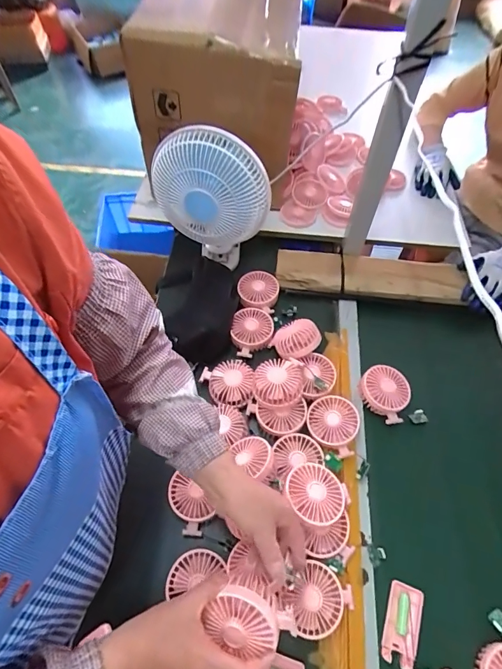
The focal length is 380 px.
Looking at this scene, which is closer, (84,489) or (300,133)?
(84,489)

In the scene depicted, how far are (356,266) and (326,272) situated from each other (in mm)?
77

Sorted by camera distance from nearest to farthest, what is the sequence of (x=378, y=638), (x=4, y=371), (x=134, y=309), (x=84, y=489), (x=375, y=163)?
(x=4, y=371) → (x=84, y=489) → (x=134, y=309) → (x=378, y=638) → (x=375, y=163)

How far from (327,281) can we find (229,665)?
662mm

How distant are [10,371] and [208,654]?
1.064 ft

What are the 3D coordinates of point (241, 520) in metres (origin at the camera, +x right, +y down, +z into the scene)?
(-0.010, 0.196, 0.397)

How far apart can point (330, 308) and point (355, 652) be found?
60.2 cm

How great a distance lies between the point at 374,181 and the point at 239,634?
798 millimetres

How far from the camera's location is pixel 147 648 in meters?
0.351

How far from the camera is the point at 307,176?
3.317 feet

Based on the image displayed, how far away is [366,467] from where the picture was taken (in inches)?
24.87

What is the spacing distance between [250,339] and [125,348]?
40.7 cm

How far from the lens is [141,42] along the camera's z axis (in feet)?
2.182

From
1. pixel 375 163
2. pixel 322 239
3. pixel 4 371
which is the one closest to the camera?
pixel 4 371

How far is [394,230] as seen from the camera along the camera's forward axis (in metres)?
1.114

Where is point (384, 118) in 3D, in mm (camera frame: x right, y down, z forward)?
(226, -366, 640)

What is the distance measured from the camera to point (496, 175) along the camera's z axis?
1158mm

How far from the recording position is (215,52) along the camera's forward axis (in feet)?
2.164

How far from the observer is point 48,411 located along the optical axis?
243 mm

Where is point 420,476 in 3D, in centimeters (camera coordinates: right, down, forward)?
(29.1, 24.4, 64.9)

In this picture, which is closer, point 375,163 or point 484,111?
point 375,163

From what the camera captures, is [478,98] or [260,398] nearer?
[260,398]

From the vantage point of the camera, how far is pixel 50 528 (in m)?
0.263
